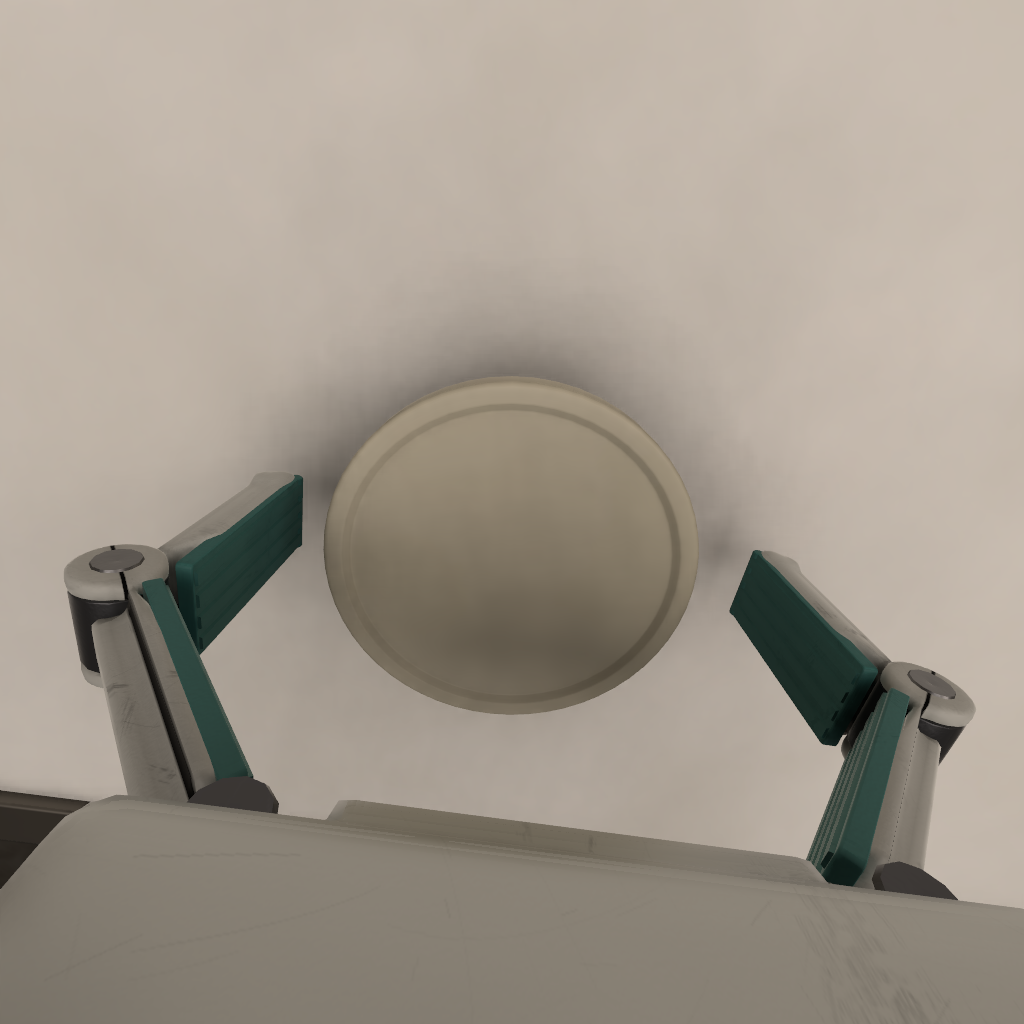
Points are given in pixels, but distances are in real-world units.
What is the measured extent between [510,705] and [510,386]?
95mm

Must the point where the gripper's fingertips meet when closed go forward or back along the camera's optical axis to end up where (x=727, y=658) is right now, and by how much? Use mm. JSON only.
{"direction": "forward", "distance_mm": 50}

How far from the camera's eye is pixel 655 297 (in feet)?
0.551

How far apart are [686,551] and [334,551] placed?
93 millimetres

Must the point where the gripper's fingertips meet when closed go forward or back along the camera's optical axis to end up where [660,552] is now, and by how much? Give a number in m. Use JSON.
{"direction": "back", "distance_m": 0.032}

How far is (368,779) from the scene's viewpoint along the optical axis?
0.827 feet

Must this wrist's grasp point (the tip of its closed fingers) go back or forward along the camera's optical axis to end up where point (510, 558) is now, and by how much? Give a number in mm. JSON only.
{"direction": "back", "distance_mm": 31}

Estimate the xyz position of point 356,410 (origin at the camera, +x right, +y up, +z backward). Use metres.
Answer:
(-0.054, 0.035, -0.183)

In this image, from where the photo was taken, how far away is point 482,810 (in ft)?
0.851

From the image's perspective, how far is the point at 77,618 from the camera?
0.332 feet

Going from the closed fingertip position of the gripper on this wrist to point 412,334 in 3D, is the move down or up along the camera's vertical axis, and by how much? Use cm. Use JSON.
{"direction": "up", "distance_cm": 6.9}

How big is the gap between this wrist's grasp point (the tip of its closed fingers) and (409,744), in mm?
131

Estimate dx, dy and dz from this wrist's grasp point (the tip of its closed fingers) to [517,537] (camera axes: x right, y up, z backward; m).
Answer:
(-0.003, 0.004, 0.033)

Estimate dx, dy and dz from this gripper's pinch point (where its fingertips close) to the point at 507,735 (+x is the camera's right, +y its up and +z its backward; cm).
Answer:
(-0.7, -9.1, -6.8)

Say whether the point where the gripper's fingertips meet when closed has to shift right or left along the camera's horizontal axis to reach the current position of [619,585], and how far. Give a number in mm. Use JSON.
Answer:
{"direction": "right", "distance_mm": 25}

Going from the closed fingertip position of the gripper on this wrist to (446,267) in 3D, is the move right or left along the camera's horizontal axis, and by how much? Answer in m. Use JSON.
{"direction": "left", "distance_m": 0.025}

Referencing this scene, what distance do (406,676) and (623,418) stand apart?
96 millimetres

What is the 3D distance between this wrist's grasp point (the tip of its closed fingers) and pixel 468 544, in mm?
36

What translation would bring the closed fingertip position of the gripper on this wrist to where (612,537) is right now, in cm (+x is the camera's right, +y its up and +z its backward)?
(2.2, 0.4, 3.4)

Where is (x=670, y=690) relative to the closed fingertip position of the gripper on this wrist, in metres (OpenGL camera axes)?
(0.064, -0.067, -0.057)
